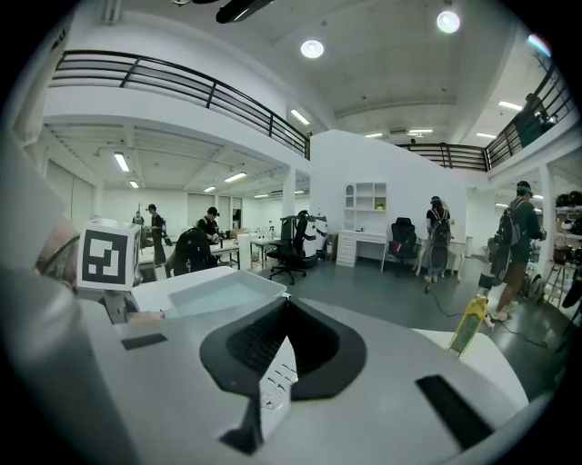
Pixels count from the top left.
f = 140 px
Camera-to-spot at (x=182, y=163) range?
295 cm

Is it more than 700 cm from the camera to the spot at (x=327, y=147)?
No

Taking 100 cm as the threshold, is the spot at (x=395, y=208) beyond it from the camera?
Yes

